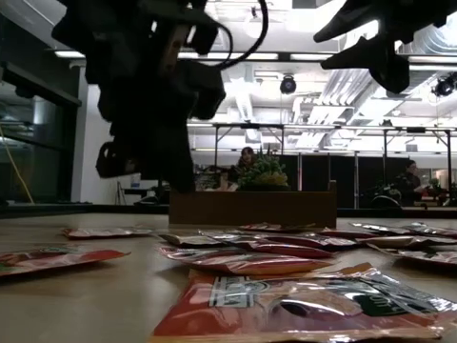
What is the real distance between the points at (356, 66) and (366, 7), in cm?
6.9
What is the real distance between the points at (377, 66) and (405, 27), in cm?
4.9
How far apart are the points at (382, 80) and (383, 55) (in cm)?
6.8
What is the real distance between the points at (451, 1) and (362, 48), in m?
0.10
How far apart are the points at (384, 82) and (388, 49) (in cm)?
4.8
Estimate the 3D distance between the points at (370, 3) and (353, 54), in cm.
6.6
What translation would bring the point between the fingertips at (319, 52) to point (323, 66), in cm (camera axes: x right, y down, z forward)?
0.6, 1.2, 1.0
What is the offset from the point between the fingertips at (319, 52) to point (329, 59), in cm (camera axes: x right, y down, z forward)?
1.5, 0.3, 1.3
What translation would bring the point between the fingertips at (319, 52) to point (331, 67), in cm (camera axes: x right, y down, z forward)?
1.7, 1.4, 0.9
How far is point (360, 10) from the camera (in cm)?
32.6
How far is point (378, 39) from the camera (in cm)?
38.6
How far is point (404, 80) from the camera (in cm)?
39.8
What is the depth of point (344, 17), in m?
0.34
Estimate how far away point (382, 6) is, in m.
0.32
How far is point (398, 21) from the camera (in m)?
0.36
